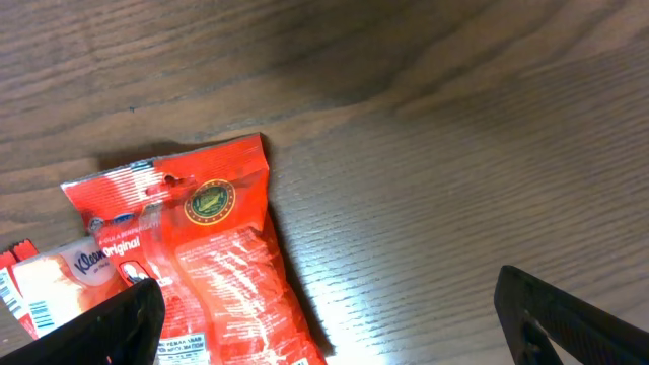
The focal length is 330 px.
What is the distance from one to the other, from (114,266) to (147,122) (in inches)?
3.43

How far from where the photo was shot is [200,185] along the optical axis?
0.188 m

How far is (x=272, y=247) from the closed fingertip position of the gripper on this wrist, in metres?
0.096

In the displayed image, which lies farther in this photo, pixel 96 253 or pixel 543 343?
pixel 96 253

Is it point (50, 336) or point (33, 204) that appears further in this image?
point (33, 204)

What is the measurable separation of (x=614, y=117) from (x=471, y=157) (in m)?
0.090

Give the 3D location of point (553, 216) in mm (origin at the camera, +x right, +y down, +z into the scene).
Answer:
(146, 22, 206)

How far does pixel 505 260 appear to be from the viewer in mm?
209

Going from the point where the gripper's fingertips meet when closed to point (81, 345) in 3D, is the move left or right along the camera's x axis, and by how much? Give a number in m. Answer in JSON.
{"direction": "left", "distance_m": 0.048}

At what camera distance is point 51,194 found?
0.681 feet

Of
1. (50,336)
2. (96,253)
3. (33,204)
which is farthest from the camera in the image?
(33,204)

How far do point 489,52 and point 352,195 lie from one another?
0.119m

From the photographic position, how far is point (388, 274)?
0.692 ft

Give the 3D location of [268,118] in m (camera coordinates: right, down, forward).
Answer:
(-0.033, -0.038, 0.201)

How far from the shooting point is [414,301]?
213 millimetres

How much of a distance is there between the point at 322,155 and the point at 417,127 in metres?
0.060

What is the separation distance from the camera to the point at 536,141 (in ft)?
0.660

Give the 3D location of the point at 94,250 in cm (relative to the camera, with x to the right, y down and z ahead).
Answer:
(-12.6, 3.9, 18.1)

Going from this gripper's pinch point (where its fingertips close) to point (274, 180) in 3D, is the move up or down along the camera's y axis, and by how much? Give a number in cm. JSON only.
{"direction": "up", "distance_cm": 3.5}

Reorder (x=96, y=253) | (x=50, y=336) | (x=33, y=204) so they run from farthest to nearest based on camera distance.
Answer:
(x=33, y=204)
(x=96, y=253)
(x=50, y=336)

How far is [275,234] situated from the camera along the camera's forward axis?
19.5cm

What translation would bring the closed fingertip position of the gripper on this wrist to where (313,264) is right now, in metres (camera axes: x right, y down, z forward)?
(-0.005, 0.018, 0.116)

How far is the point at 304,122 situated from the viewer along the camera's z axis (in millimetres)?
201

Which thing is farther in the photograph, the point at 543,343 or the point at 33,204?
the point at 33,204

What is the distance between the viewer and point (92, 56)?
0.199m

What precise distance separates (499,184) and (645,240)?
10.1cm

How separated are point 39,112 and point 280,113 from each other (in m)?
0.150
